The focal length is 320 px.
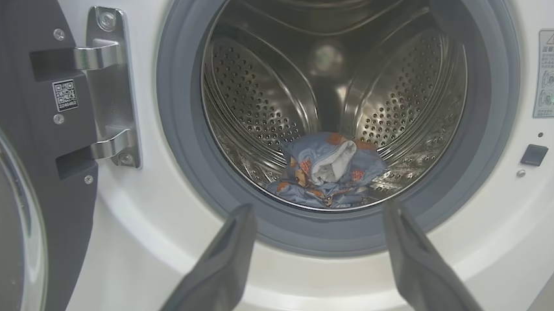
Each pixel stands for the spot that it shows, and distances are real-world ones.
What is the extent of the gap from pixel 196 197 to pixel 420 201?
0.818 ft

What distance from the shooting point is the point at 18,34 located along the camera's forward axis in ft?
0.66

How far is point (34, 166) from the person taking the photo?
229mm

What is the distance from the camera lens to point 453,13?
24.9 cm

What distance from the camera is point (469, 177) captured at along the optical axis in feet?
0.98

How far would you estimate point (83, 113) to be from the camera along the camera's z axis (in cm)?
25.9

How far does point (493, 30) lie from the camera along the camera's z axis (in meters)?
0.23

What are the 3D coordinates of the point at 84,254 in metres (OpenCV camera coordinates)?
(-0.164, 0.085, 0.294)

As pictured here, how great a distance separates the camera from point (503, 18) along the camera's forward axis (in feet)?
0.74

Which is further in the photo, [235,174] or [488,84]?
[235,174]

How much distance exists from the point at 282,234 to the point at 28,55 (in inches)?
10.49

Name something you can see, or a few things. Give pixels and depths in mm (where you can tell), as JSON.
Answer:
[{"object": "silver door hinge", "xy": [108, 89], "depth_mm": 276}, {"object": "steel drum", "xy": [329, 61]}]

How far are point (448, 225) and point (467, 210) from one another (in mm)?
28

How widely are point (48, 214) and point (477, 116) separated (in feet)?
1.22

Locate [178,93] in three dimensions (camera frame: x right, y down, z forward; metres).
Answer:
(-0.085, -0.055, 0.292)

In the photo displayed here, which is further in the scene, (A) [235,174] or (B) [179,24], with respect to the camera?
(A) [235,174]

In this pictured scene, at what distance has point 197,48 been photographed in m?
0.27

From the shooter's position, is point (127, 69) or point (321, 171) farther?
point (321, 171)
